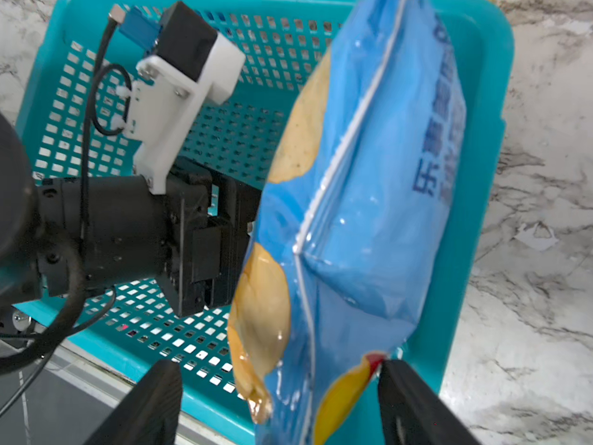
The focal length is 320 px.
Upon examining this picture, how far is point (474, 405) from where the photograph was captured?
0.258m

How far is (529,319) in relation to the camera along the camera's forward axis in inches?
9.96

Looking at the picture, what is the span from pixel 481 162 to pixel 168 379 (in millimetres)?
165

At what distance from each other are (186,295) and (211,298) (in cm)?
1.6

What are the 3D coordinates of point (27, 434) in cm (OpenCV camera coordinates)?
(-30.9, 22.5, 35.4)

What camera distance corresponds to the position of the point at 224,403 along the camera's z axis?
20.4 cm

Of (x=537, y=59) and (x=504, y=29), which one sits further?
(x=537, y=59)

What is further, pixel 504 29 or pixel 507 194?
pixel 507 194

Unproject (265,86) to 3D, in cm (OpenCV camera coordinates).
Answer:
(-3.1, -12.3, 29.8)

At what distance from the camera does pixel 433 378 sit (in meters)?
0.165

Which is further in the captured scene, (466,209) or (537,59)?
(537,59)

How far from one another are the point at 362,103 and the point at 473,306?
23.5cm

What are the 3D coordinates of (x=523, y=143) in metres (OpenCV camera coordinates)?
(0.175, -0.058, 0.260)

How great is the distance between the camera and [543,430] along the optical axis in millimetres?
248

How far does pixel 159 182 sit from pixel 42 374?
1.149ft

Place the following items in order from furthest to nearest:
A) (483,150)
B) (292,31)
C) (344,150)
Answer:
(292,31) > (483,150) > (344,150)

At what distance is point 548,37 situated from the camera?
0.259 m

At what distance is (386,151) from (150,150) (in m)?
0.125

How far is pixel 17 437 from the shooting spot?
357 millimetres

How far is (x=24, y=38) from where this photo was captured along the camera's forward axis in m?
0.406

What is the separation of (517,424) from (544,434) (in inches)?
0.63

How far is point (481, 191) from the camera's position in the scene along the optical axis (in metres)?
0.166

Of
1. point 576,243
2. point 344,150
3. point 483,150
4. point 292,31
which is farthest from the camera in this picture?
point 576,243
